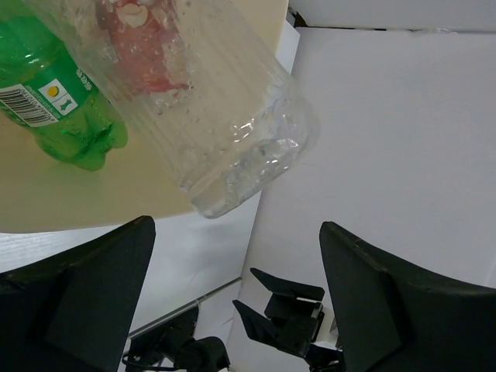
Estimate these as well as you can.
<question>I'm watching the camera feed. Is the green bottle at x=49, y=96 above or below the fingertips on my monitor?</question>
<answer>above</answer>
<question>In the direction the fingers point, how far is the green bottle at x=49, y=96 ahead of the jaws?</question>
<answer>0.060 m</answer>
